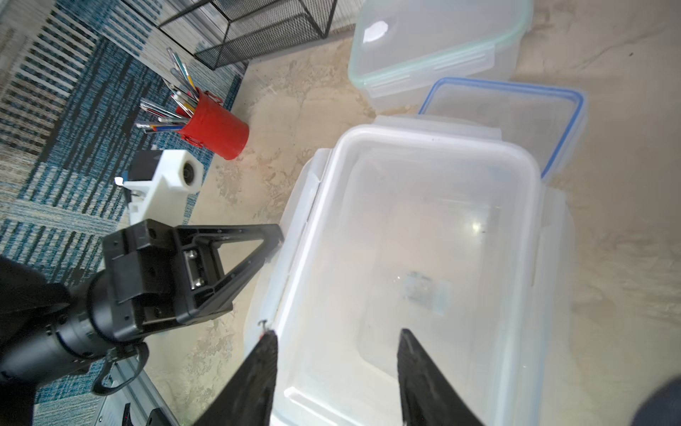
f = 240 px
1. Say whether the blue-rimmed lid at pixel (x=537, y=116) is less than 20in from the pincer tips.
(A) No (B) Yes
B
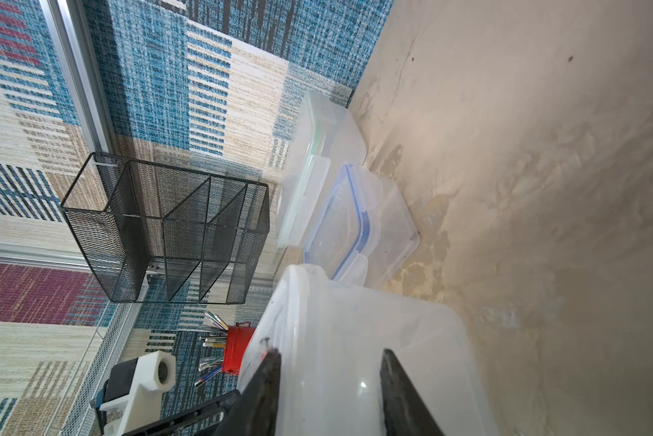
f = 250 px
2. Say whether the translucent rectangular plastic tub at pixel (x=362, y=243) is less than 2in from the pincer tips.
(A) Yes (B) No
B
